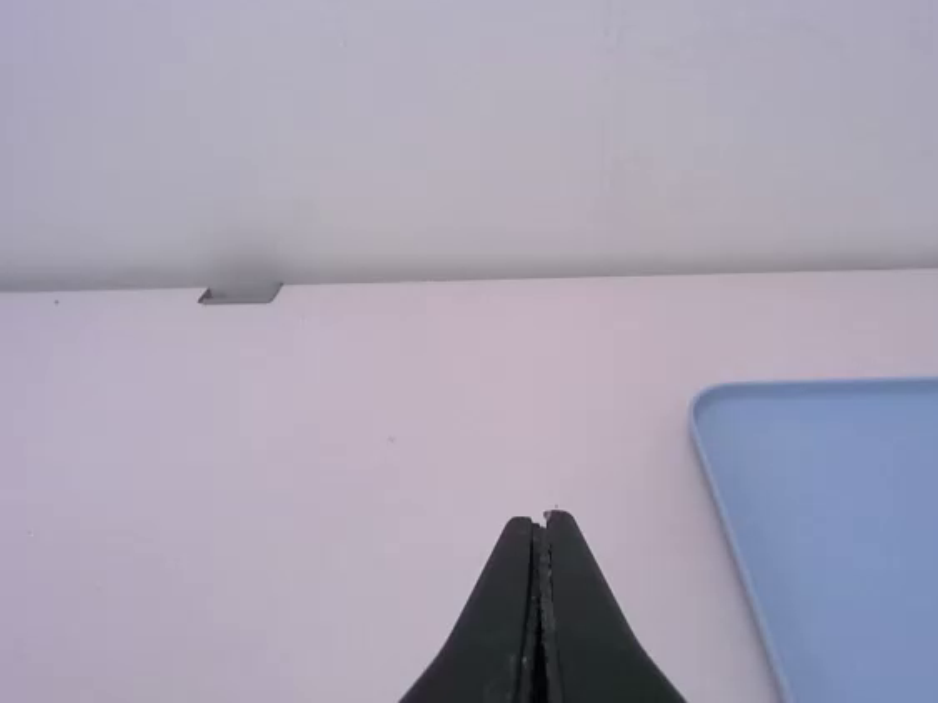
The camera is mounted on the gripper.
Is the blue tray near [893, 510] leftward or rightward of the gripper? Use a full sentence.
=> Aligning the TCP with the blue tray near [893, 510] requires a shift to the right.
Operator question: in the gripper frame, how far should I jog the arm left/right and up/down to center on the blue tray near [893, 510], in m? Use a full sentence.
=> It's 0.191 m to the right and 0.175 m down in the gripper's frame.
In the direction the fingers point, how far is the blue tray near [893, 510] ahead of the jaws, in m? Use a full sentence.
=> Along the gripper's pointing direction, the blue tray near [893, 510] lies ahead of the fingertips by 0.197 m.
